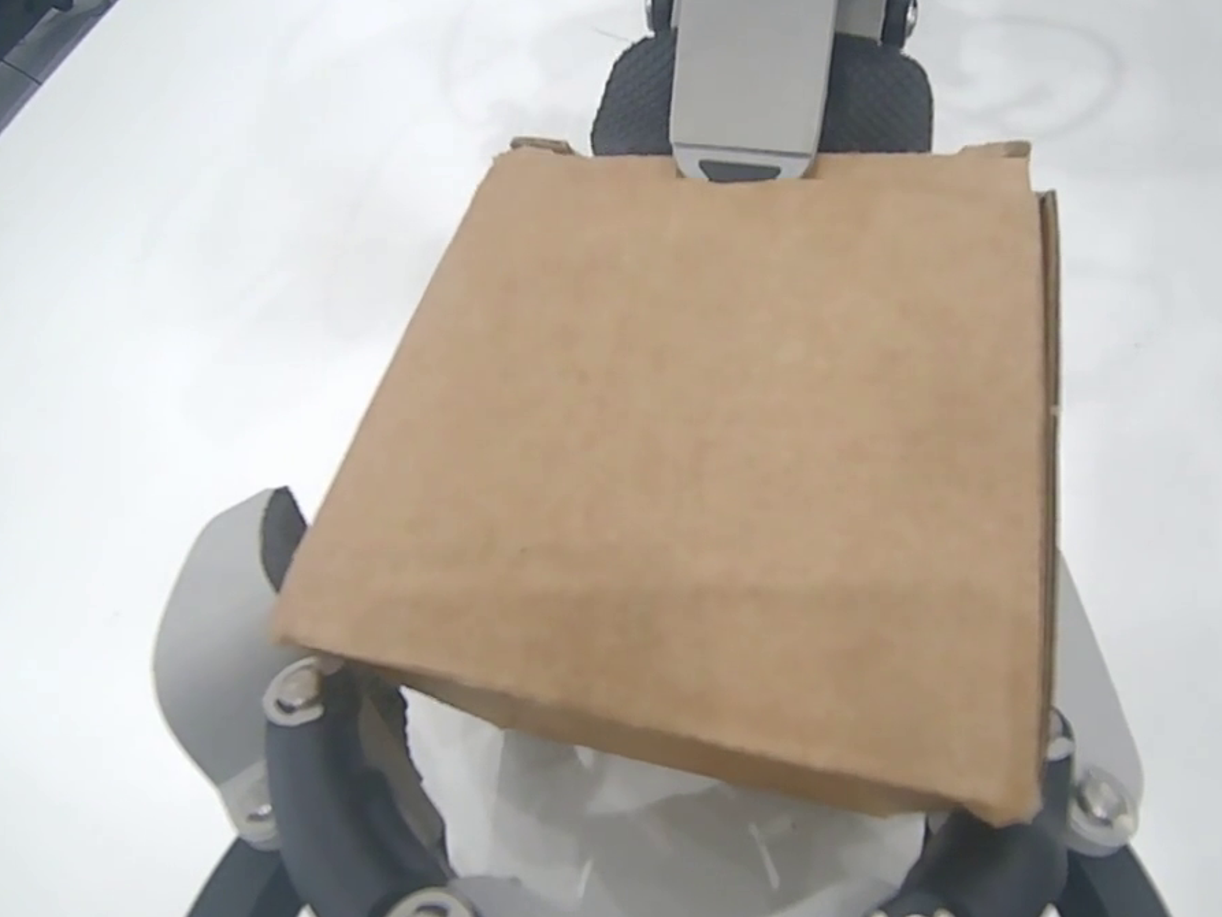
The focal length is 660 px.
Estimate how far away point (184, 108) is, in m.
0.27
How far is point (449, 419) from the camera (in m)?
0.08
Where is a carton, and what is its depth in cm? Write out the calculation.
Pixel: (719, 430)
Endpoints: (356, 432), (1056, 489)
Apparent size = √((1056 - 356)² + (489 - 432)²) = 702 px
True size ≈ 8.7 cm
Depth = focal length × true size / apparent size = 660 × 8.7 / 702 = 8.2 cm
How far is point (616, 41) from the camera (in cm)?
24.6
